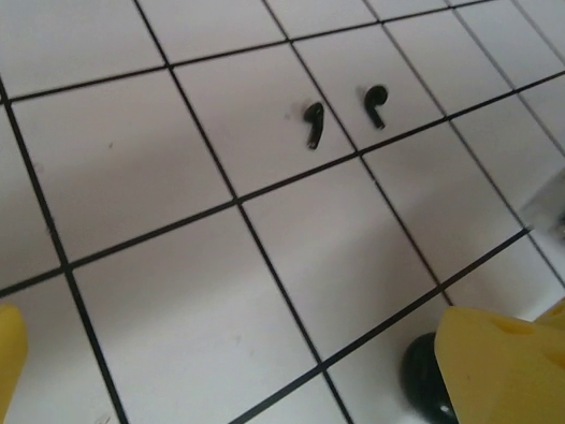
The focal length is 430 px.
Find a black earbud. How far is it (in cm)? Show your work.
Pixel: (375, 97)
Edges: (375, 85), (375, 126)
Size in pixels = 126 − 85 = 41 px
Physical size ≈ 3.0 cm
Distance = focal length × physical size / size in pixels = 430 × 3.0 / 41 = 31.5 cm
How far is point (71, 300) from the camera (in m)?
0.20
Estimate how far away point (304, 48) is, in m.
0.32
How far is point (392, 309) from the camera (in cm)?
25.0
